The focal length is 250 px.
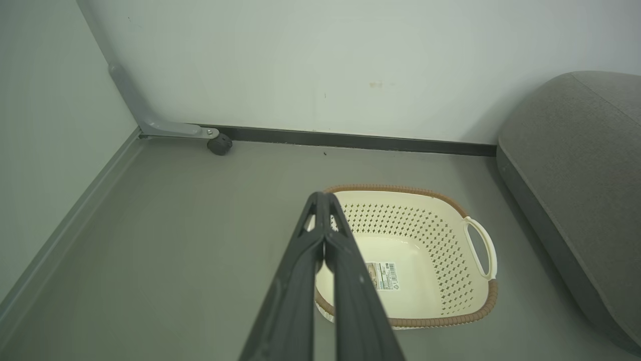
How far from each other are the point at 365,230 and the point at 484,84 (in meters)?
0.476

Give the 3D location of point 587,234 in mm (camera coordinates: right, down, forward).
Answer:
(495, 81, 424)

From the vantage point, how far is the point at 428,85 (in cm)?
60.3

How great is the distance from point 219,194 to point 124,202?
0.225 metres

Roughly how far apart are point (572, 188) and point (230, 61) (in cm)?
78.4

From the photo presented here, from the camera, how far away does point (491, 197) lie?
666 millimetres

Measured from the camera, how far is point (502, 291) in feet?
1.665

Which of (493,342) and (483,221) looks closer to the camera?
(493,342)

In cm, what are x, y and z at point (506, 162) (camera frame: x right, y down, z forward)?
(48.5, -7.8, 62.2)

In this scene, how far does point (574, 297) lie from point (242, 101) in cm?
88.0

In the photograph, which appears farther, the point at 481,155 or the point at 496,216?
the point at 481,155

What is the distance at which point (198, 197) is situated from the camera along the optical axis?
59.7cm

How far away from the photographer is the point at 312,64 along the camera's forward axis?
57.0 centimetres

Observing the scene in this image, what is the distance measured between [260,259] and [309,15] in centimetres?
52.2

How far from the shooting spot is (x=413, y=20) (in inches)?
19.49

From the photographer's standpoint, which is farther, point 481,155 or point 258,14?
point 481,155

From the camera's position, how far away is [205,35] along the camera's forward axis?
52.1 centimetres

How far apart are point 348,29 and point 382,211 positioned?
398mm

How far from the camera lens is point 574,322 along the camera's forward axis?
1.546 ft

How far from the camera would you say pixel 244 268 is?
49.5cm

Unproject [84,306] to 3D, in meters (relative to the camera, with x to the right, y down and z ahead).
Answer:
(-0.446, 0.215, 0.424)

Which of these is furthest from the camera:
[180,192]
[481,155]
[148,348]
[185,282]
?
[481,155]

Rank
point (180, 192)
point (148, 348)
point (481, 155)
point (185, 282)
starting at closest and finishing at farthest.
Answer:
point (148, 348) < point (185, 282) < point (180, 192) < point (481, 155)
